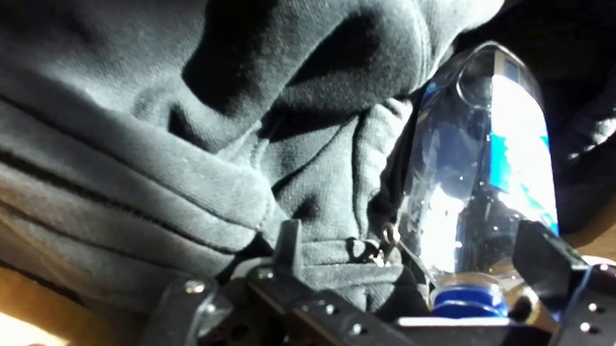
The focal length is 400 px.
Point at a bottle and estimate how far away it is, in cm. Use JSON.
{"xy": [479, 174], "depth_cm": 17.8}
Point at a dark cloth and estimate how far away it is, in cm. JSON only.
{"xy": [198, 119], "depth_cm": 15.8}
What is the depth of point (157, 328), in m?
0.092
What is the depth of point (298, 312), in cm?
9.1
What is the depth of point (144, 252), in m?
0.130
